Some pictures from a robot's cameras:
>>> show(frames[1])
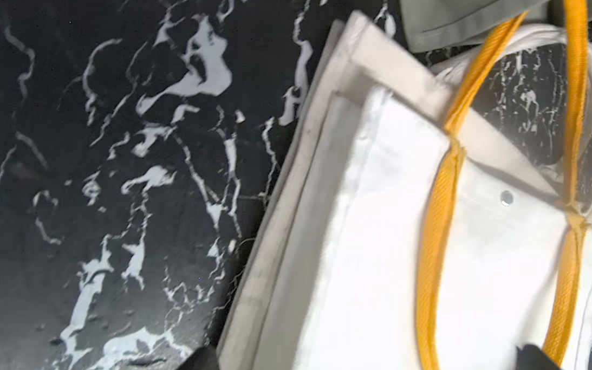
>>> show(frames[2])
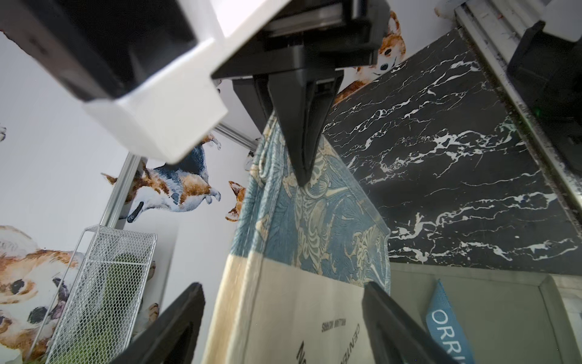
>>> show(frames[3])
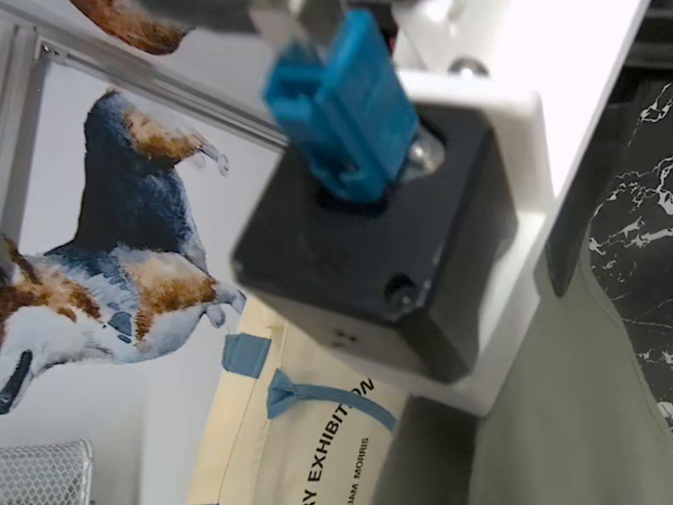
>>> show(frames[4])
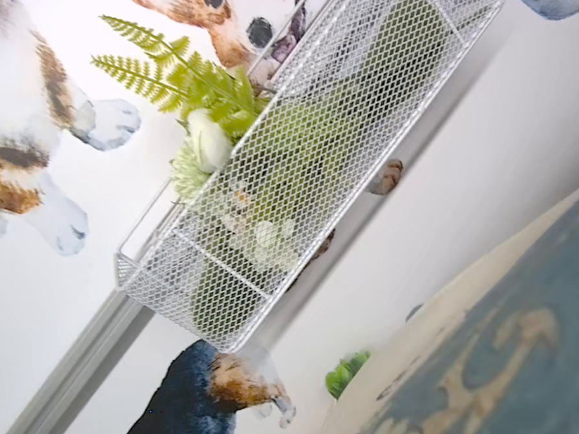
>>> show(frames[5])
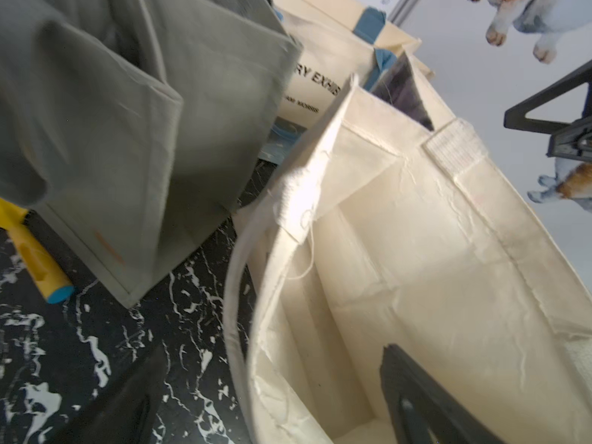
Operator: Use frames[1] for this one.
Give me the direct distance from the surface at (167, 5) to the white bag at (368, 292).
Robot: 184 millimetres
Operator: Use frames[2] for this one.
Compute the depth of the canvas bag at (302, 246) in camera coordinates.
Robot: 130 millimetres
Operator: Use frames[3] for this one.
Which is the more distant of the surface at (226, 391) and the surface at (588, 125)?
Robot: The surface at (226, 391)
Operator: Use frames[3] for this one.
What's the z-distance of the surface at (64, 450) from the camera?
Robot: 469 millimetres
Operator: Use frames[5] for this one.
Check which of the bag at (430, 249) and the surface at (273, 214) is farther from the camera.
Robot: The bag at (430, 249)
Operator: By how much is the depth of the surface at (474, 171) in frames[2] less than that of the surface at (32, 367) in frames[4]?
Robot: 128 millimetres
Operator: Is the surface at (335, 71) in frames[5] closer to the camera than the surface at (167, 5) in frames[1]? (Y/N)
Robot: N
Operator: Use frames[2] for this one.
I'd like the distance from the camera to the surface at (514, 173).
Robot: 318 millimetres
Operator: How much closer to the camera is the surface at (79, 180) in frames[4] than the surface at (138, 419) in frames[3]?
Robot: 157 millimetres
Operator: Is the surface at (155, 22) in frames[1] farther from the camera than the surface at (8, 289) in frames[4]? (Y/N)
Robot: N
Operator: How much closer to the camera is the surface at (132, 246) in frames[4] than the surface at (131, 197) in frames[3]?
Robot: 224 millimetres
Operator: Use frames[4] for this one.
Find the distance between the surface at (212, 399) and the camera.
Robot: 524 millimetres
